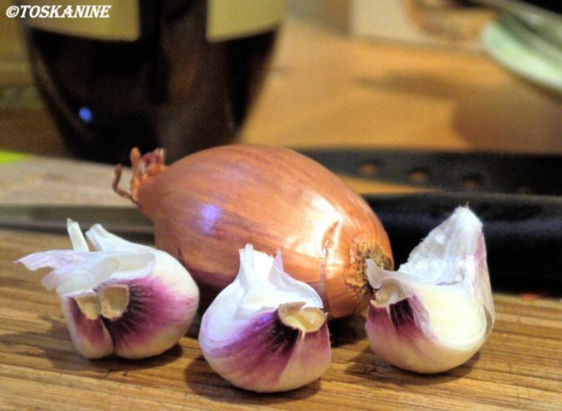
Depth comparison between the surface at <45, 182> and the onion: which is farther?

surface at <45, 182>

whether the surface at <501, 241> is farther from the viewer than the surface at <208, 331>
(yes/no)

Yes.

Estimate the distance between the camera and the surface at <208, 162>. Report lengths in centimeters.

29.7

For the log: distance between the surface at <208, 162> and the onion at <262, 219> in centimeters?

2.8

